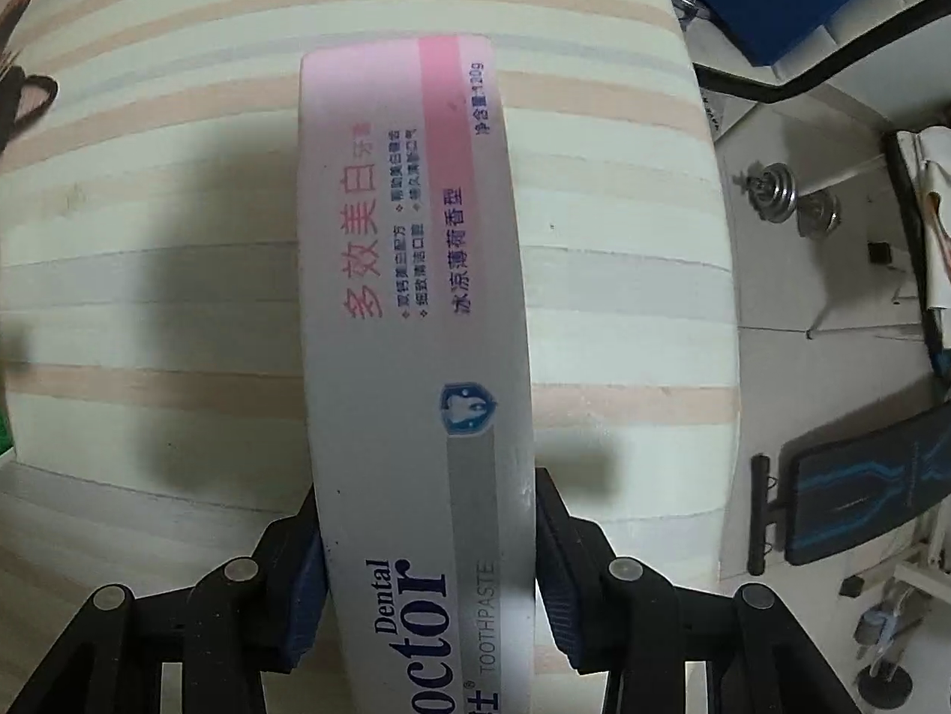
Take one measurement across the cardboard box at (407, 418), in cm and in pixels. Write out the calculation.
Actual span ~ 4.0 cm
Edges: (308, 424), (530, 411)
Apparent span = sqrt((530 - 308)**2 + (424 - 411)**2) = 222 px
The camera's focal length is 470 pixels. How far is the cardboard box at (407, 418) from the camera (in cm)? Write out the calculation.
Distance from the camera = focal length * actual span / apparent span = 470 * 4.0 / 222 = 8.5 cm
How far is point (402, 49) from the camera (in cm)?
7.8
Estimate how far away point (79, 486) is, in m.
0.133
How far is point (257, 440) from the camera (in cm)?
13.2
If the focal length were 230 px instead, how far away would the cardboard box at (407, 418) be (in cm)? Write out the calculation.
Distance from the camera = focal length * actual span / apparent span = 230 * 4.0 / 222 = 4.1 cm
